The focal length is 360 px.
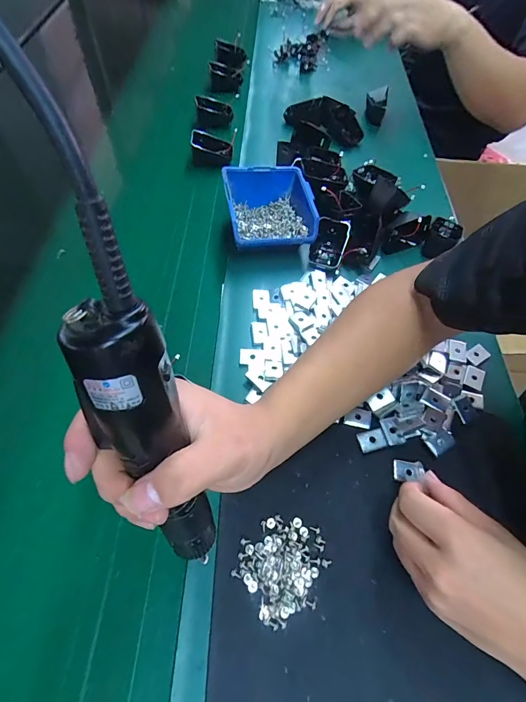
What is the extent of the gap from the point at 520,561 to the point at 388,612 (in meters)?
0.120

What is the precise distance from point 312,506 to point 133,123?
1664 millimetres

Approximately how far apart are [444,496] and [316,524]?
11.1 cm

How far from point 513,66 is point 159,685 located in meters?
1.017

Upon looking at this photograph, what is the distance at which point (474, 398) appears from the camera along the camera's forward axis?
0.394 meters

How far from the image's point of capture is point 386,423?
36.8 centimetres

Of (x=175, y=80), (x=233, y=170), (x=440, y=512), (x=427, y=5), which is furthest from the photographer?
(x=175, y=80)

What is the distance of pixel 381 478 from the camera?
34.3cm

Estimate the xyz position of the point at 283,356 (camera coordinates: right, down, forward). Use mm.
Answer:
(23, 6, 401)

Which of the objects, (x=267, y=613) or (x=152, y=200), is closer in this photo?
(x=267, y=613)

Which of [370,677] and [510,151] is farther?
[510,151]

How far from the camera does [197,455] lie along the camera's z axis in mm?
176

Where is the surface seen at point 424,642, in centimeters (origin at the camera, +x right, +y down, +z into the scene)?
(13.0, 23.4, 28.5)

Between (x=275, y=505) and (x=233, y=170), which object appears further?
(x=233, y=170)

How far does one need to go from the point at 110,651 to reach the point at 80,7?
1576 mm

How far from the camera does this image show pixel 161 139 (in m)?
1.526

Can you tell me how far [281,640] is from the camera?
0.275 m

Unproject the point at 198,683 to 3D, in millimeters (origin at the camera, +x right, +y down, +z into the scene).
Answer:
(-48, 246, 263)

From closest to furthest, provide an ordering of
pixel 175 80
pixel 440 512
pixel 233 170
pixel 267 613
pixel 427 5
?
pixel 440 512 → pixel 267 613 → pixel 233 170 → pixel 427 5 → pixel 175 80

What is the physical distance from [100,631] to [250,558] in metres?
0.135

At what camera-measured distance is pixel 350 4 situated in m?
0.849

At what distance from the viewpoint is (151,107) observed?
4.560ft

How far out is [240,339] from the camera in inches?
16.22
